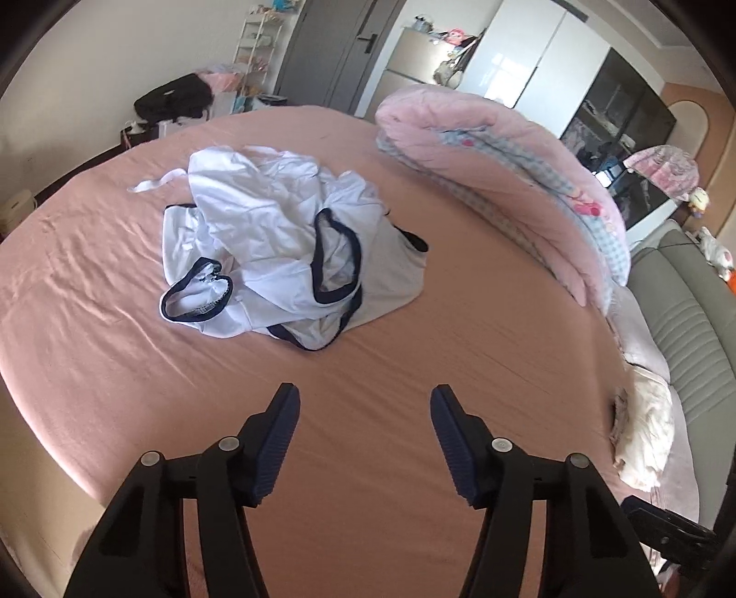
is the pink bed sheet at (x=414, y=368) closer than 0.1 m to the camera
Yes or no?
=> no
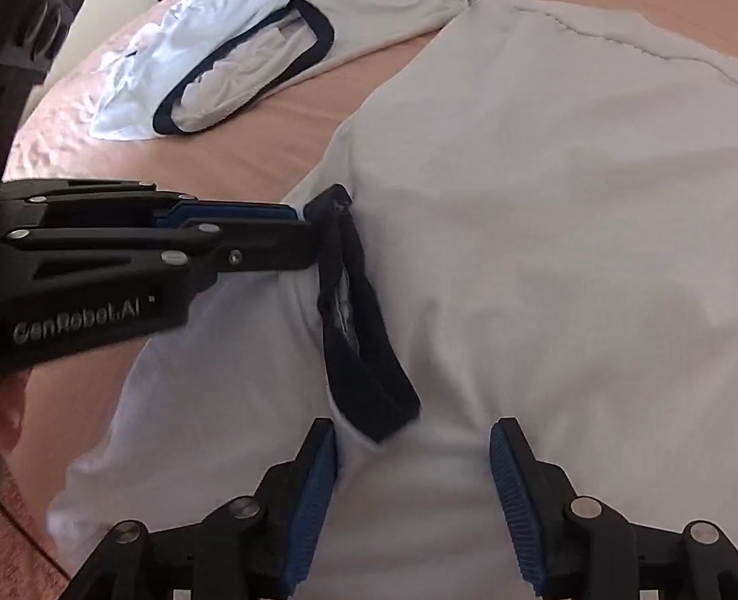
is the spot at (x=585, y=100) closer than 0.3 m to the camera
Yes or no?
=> yes
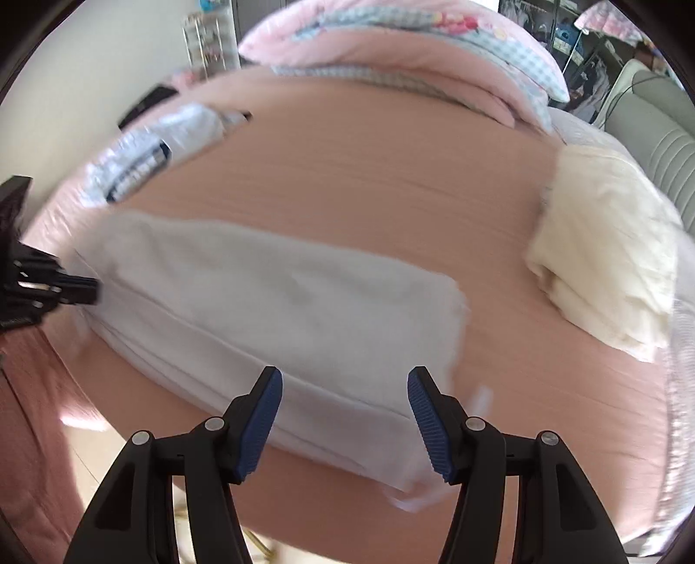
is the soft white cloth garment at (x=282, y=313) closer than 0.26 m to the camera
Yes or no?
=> yes
